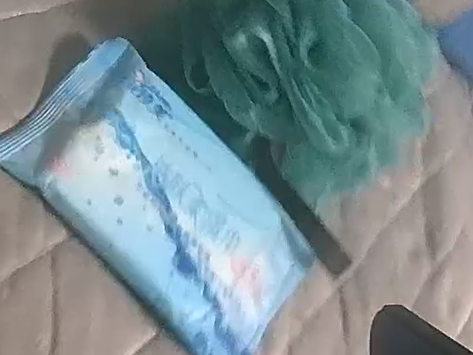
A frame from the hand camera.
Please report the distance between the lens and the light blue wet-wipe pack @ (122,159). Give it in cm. 22.1 cm
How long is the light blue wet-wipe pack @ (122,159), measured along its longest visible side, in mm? 116 mm
